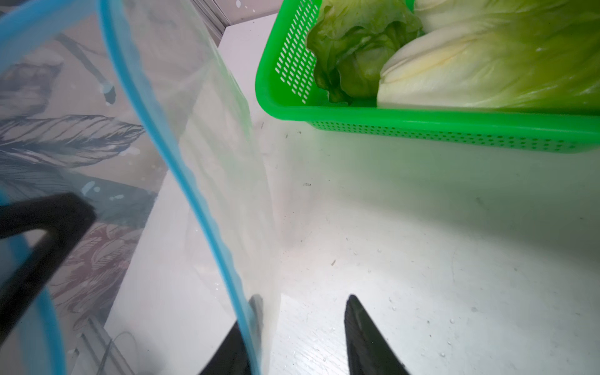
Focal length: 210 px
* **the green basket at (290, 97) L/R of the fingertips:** left
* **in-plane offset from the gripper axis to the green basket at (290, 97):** left by 1.7 centimeters / up by 5.9 centimeters
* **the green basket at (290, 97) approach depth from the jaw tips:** 26.2 centimeters
